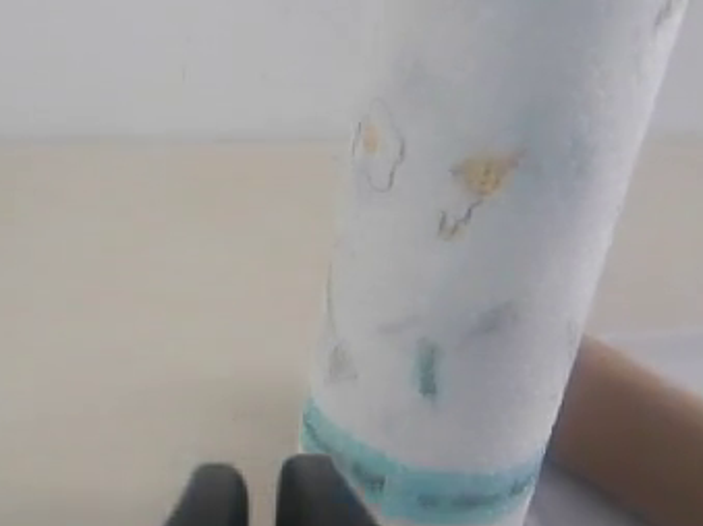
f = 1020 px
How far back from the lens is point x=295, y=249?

22.8 inches

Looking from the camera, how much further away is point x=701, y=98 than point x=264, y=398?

12.4 inches

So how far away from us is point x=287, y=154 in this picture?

27.2 inches

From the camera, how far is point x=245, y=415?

17.6 inches

